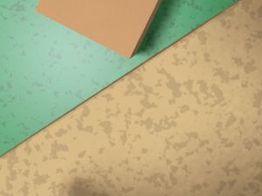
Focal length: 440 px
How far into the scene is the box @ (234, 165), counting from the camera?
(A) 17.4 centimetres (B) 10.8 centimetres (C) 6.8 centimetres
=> A
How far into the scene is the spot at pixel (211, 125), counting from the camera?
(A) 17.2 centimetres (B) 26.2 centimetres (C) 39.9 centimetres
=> A
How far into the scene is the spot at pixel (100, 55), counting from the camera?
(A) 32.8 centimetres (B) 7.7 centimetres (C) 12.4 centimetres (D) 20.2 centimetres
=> D
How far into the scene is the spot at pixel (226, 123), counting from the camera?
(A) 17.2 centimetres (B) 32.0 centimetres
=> A
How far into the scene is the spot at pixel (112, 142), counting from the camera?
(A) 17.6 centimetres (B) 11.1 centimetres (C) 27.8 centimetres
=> A
